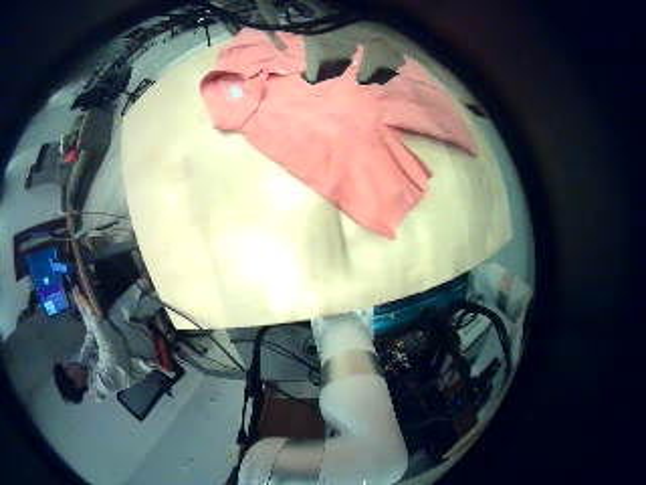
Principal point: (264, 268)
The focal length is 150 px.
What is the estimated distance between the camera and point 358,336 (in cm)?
20.8

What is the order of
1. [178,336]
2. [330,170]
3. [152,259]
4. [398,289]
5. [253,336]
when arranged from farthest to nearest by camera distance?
[178,336]
[253,336]
[152,259]
[398,289]
[330,170]

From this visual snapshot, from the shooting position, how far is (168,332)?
1380 mm

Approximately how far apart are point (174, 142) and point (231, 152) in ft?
0.499

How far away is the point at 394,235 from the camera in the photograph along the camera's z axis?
177mm

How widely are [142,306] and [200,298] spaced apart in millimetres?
892

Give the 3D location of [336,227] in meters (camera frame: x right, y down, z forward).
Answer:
(0.108, -0.063, 0.210)

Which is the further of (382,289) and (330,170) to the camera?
(382,289)

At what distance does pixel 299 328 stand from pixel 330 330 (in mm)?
254

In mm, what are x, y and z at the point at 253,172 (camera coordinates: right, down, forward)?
(-17, -153, 215)

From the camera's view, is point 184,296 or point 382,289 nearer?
point 382,289

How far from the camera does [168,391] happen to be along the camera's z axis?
0.876m

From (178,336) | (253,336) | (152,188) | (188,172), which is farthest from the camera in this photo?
(178,336)

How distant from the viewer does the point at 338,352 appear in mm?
191

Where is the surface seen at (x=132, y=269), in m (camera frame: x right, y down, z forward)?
(-1.472, 0.010, 1.345)

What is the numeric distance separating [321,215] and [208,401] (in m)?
1.991

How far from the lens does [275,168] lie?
0.205 meters

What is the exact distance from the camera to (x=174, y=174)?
0.249 m

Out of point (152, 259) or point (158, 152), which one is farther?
point (152, 259)

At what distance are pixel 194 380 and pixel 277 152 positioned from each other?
233.8 centimetres

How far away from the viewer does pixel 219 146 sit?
8.35 inches

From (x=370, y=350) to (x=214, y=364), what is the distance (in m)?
1.971

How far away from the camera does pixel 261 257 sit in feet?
0.839
